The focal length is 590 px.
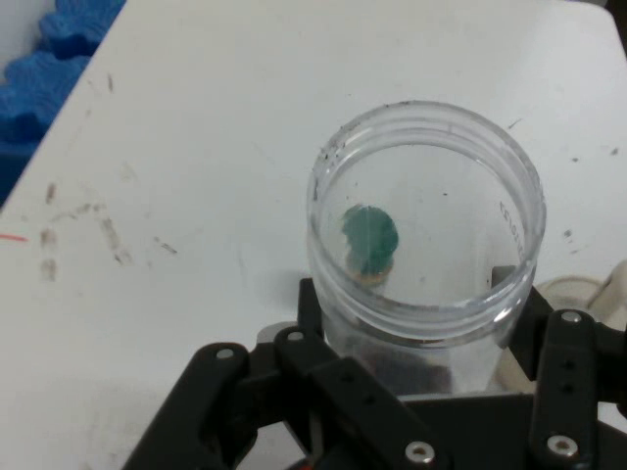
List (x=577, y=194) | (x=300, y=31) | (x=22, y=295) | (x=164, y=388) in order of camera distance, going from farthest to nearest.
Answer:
(x=300, y=31), (x=577, y=194), (x=22, y=295), (x=164, y=388)

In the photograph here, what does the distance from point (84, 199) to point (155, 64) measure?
0.192 meters

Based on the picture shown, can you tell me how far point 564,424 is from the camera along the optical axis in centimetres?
10.2

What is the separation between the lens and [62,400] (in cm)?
40.4

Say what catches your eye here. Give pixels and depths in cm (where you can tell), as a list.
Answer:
- clear plastic jar (423,225)
- scuffed white table (197,147): 55.6 cm
- green-capped small spice bottle (371,238)

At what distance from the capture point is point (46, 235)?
483mm

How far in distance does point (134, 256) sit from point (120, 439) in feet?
0.480

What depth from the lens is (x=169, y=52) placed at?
2.097ft

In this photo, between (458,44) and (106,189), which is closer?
(106,189)

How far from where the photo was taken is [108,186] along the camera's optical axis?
1.704 ft

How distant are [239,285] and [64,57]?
0.436 m

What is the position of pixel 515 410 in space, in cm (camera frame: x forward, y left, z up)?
(11.4, -3.9, -3.4)

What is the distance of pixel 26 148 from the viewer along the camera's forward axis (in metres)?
0.644

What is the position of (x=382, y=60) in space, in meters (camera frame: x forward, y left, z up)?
(0.659, -0.076, 0.194)

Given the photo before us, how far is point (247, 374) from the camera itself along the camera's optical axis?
140 millimetres

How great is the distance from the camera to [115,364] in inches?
16.60

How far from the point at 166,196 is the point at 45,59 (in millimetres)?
294
